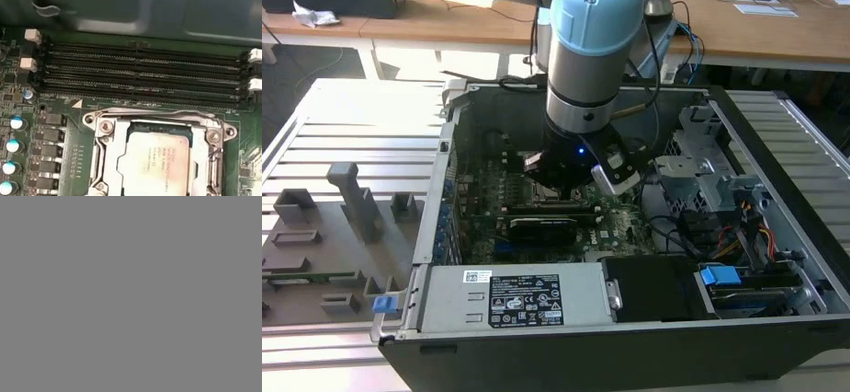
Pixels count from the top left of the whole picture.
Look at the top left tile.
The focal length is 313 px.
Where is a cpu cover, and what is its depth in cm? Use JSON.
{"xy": [214, 162], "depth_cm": 20.0}
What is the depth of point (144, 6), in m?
0.189
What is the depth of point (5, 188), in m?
0.189
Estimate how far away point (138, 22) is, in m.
0.208
